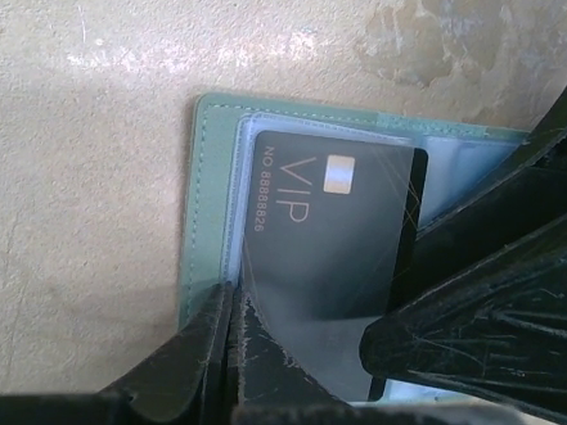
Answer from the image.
Query: Guess how far the spot at x=549, y=48 is from the lens. (in centimeters) Roughly is fine. Just the number.
Result: 19
Query: nearer the camera? the spot at x=147, y=402 or the spot at x=549, y=44
Result: spot at x=147, y=402
Query: Less than 8 centimetres between the lens and the spot at x=157, y=295?
Result: nope
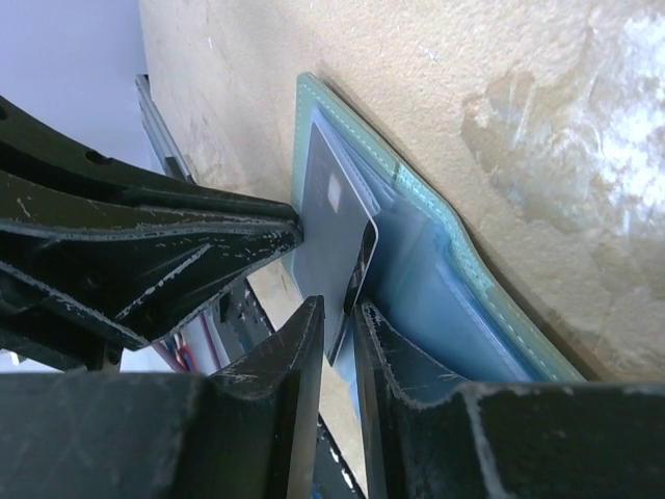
Query: Guess how far the spot at x=471, y=308 is from the lens. (in centimeters) Roughly is fine. Just the number.
Result: 9
Query: nearer the camera? the spot at x=630, y=203 or the spot at x=259, y=147
Result: spot at x=630, y=203
Query: Less than 10 centimetres between the lens and the spot at x=636, y=232?
Result: yep
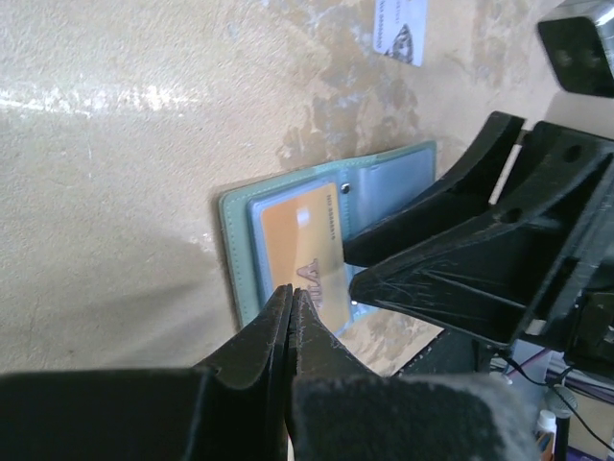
Query: Guess how far the spot at x=79, y=205 is from the lens. (in centimeters) Roughly is fine. Just the number.
Result: 12
Query: nearer the camera? the spot at x=166, y=250 or the spot at x=63, y=263
Result: spot at x=63, y=263
Query: Less than 7 centimetres between the lens and the spot at x=220, y=162?
Result: nope
